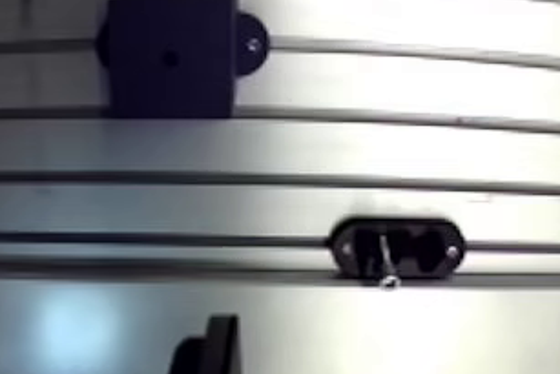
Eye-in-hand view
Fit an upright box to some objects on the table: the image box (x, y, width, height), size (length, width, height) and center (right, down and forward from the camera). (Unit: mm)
1. black oval connector: [327, 217, 140, 71], [103, 40, 32], [89, 49, 514] mm

